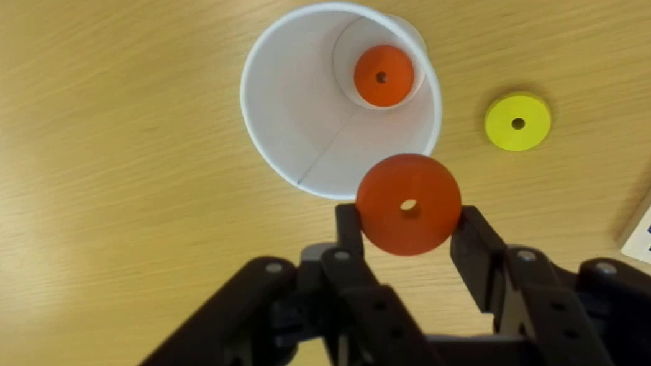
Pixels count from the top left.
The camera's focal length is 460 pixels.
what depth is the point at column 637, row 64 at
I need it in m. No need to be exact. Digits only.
0.25

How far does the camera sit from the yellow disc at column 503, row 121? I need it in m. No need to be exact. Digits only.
0.27

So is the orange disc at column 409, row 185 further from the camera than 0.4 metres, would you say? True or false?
False

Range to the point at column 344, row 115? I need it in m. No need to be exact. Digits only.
0.28

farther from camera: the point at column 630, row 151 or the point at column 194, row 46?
point at column 194, row 46

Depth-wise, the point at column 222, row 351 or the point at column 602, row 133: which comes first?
point at column 222, row 351

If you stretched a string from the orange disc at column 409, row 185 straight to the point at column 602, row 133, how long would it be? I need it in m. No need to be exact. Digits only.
0.18

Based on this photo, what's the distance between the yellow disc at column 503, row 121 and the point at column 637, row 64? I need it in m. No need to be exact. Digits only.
0.07

